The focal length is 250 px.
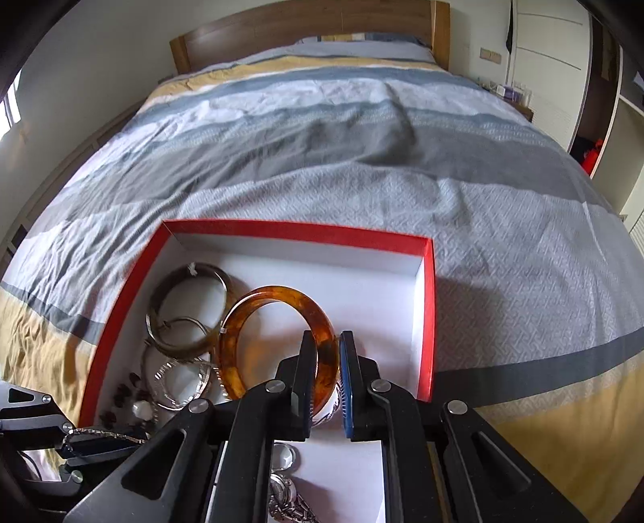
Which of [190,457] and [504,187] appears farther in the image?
[504,187]

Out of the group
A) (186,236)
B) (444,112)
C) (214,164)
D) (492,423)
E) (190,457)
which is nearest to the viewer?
(190,457)

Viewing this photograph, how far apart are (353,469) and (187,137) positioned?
0.578m

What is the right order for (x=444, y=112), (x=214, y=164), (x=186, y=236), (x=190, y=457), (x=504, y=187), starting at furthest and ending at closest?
1. (x=444, y=112)
2. (x=214, y=164)
3. (x=504, y=187)
4. (x=186, y=236)
5. (x=190, y=457)

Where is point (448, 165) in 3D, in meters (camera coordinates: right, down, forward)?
(0.134, -0.120, 0.233)

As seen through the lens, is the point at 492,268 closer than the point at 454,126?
Yes

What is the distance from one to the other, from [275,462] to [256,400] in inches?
2.92

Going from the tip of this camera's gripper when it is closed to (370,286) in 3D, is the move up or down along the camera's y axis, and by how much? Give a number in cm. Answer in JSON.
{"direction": "up", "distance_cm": 2.9}

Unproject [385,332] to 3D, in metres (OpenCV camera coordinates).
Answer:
(0.035, 0.035, 0.143)

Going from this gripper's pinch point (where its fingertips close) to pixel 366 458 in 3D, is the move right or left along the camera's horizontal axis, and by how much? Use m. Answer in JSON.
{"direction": "right", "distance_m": 0.019}

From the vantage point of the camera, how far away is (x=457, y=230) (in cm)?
17.6

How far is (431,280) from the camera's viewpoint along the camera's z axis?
11.6 cm

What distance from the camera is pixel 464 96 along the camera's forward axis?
0.441 m

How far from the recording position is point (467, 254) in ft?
0.535

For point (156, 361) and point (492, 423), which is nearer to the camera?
point (492, 423)

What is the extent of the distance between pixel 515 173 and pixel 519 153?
0.084 m

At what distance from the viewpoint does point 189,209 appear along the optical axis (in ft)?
0.775

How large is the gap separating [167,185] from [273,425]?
0.348 metres

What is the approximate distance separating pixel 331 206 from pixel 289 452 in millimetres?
182

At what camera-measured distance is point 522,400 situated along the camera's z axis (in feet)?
0.332

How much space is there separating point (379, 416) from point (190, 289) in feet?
0.545

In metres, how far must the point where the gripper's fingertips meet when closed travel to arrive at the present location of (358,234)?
0.064

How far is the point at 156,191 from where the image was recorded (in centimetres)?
27.8

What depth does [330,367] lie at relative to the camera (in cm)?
11.3

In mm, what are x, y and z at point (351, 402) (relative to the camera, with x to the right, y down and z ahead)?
(8, 42, 74)

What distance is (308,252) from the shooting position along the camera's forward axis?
0.542 feet

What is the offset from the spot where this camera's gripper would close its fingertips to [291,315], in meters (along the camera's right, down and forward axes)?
(-0.025, -0.010, 0.027)
